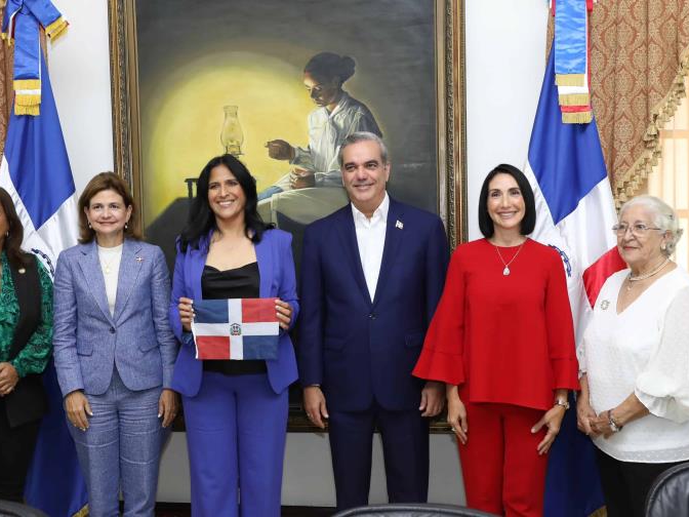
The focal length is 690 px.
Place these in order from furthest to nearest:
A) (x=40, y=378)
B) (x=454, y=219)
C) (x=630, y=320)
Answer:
(x=454, y=219) > (x=40, y=378) > (x=630, y=320)

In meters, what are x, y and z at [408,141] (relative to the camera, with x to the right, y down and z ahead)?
(0.31, -0.57, 3.37)

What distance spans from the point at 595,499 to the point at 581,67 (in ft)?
6.33

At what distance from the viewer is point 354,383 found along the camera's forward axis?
103 inches

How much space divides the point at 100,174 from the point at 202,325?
2.44 feet

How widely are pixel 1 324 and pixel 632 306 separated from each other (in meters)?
2.31

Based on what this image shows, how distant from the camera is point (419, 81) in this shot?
336 cm

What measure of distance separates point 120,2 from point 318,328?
2026 millimetres

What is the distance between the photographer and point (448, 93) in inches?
132

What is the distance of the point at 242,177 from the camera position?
262 cm

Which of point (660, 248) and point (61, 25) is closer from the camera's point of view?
point (660, 248)

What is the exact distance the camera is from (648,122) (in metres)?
3.22

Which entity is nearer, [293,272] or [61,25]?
[293,272]

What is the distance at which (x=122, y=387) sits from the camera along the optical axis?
8.42 ft

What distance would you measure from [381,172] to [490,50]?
113cm

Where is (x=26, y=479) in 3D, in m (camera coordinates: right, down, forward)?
(-1.43, 0.99, 3.02)

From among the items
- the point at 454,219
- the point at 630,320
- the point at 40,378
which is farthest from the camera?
the point at 454,219

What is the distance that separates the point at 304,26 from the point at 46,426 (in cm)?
229

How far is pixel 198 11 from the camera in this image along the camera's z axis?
3.44 meters

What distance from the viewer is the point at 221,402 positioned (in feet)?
8.39

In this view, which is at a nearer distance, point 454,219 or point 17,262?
point 17,262

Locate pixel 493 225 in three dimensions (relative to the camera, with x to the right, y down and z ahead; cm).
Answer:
(55, -12, 261)

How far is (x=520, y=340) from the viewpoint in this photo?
7.98 feet
